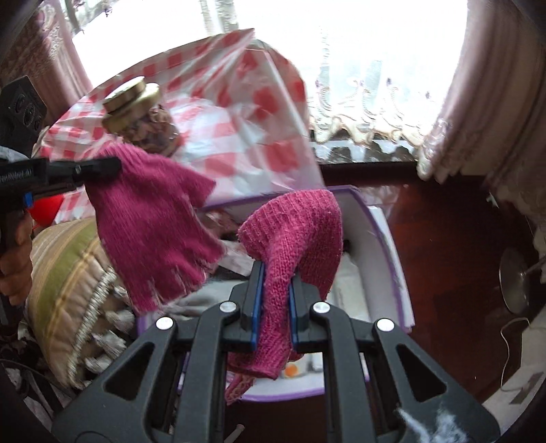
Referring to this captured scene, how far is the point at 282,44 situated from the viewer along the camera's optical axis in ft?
1.973

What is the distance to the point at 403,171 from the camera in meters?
1.048

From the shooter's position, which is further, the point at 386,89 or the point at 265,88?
the point at 386,89

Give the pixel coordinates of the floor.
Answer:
[461,255]

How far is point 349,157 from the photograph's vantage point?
41.30 inches

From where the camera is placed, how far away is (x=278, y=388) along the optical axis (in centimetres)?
19.3

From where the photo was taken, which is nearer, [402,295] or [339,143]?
[402,295]

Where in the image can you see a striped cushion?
(65,282)

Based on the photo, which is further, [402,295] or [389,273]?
[389,273]

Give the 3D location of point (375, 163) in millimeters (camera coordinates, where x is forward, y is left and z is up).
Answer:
(1031, -545, 273)

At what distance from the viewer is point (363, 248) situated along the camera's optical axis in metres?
0.288

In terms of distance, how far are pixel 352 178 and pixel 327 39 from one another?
2.379 feet

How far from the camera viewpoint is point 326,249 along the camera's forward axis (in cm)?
12.2

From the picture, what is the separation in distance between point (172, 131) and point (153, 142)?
0.051 m

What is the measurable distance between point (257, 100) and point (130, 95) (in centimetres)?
23.2

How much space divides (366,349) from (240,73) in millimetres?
452

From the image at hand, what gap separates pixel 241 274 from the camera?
0.282 meters

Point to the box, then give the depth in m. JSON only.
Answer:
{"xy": [382, 238], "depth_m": 0.237}

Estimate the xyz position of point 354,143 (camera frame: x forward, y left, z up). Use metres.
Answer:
(0.987, -0.404, 0.360)

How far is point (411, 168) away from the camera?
3.350 feet
